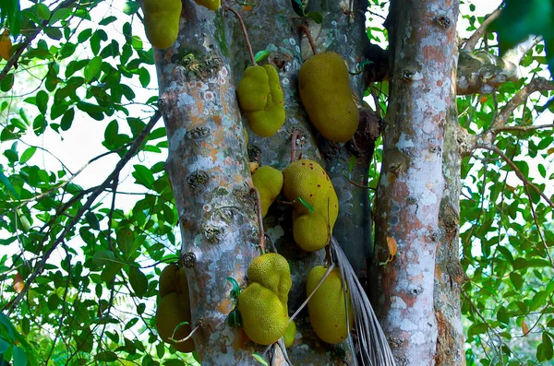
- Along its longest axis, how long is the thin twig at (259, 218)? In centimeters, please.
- Approximately 22.3 centimeters.
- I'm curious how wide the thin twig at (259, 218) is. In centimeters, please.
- I'd put it at 1.6 centimeters.
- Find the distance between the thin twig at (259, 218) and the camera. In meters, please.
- Depth: 3.347 meters.
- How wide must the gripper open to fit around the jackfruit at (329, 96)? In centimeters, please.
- Around 20.1 centimeters, I'd say.
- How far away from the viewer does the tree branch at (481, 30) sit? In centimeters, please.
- The camera is 439.5 centimeters from the tree branch at (481, 30).
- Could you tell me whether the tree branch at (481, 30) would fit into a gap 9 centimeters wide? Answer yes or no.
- yes
